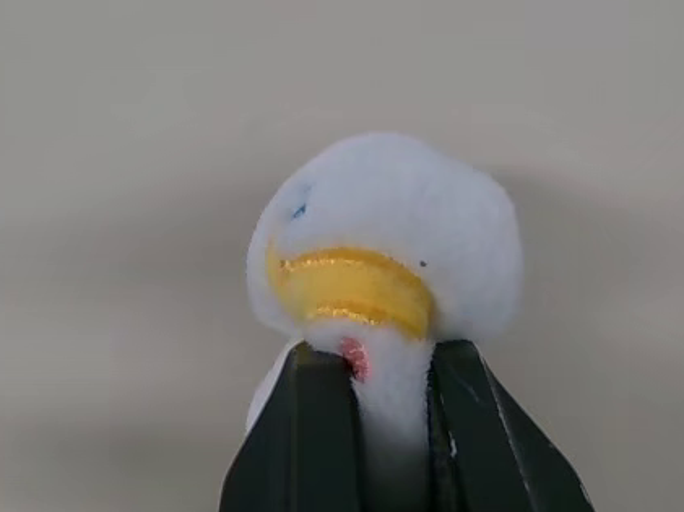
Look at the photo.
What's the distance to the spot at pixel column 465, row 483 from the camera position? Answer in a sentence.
The distance from the camera to the spot at pixel column 465, row 483 is 6.3cm.
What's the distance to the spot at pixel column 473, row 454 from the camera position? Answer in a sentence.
The distance from the camera to the spot at pixel column 473, row 454 is 6.5cm.
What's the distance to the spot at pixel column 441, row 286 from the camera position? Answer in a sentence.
The distance from the camera to the spot at pixel column 441, row 286 is 8.2cm.
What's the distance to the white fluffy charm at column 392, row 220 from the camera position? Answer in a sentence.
The distance from the camera to the white fluffy charm at column 392, row 220 is 8.2cm.
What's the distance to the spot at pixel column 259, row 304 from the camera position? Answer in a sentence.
The distance from the camera to the spot at pixel column 259, row 304 is 9.8cm.
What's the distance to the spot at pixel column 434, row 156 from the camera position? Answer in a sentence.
The distance from the camera to the spot at pixel column 434, row 156 is 9.1cm.
